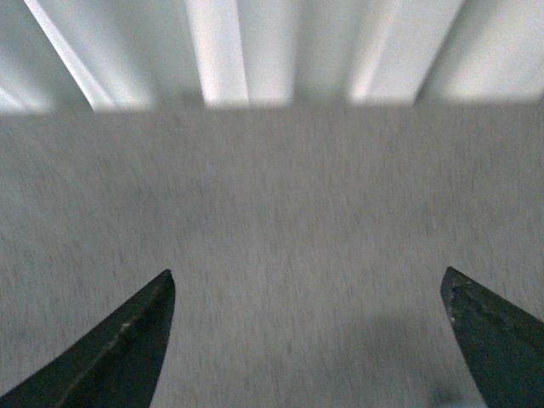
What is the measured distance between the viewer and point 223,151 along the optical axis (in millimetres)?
442

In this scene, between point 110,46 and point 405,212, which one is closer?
point 110,46

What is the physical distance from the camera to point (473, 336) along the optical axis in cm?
8.4

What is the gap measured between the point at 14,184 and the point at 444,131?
568mm

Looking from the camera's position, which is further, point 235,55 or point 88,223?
point 88,223

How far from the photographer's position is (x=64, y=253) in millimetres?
426

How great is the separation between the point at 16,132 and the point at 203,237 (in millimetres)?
266

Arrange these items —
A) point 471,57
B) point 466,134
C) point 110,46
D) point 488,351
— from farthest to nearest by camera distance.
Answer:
1. point 466,134
2. point 471,57
3. point 110,46
4. point 488,351

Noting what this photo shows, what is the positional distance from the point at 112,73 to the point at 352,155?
0.981 feet

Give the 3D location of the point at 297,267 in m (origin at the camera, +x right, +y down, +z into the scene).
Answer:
(0.032, 0.070, 0.409)

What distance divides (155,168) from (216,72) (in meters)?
0.148

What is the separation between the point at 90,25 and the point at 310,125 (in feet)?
0.846

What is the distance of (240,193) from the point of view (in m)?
0.452

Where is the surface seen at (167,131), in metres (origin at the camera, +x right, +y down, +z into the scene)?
(-0.132, -0.099, 0.432)

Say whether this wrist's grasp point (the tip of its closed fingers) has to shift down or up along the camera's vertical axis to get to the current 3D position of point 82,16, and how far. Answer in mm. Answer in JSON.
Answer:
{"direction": "up", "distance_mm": 203}

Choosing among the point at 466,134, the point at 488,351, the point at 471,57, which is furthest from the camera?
the point at 466,134

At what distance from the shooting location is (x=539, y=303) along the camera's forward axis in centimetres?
35.9

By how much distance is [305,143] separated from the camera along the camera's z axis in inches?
17.17

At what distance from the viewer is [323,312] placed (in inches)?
14.97

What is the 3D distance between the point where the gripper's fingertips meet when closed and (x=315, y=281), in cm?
30.6

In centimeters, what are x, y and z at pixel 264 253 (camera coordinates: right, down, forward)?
(-0.8, 5.5, 42.1)

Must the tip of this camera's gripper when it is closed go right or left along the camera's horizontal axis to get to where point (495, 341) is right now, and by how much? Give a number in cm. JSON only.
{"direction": "right", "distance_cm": 4.3}

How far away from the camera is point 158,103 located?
414mm

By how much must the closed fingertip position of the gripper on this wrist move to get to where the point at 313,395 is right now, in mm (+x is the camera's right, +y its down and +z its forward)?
(32, 159, 225)

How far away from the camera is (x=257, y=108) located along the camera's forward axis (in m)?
0.416

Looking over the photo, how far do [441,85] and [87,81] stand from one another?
0.403 metres

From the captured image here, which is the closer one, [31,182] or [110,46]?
[110,46]
